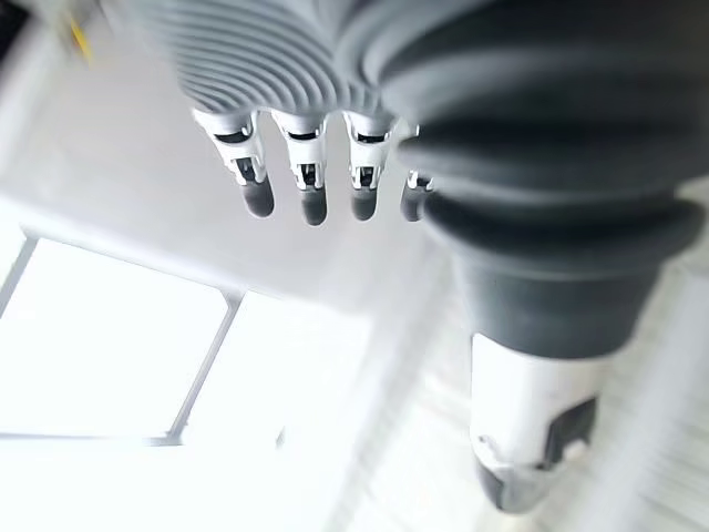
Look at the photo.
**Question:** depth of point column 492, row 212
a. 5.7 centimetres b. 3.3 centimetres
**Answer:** a.

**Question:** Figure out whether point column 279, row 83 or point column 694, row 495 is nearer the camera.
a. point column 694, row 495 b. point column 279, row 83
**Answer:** b.

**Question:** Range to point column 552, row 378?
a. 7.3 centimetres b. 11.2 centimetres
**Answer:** a.

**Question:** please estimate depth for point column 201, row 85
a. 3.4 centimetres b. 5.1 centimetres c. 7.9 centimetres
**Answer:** c.

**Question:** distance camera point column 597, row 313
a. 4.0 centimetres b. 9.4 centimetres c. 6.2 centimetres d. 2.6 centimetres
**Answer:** c.

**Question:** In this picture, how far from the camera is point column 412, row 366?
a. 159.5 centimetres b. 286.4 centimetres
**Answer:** a.

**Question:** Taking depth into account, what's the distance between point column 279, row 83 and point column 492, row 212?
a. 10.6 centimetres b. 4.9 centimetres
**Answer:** b.

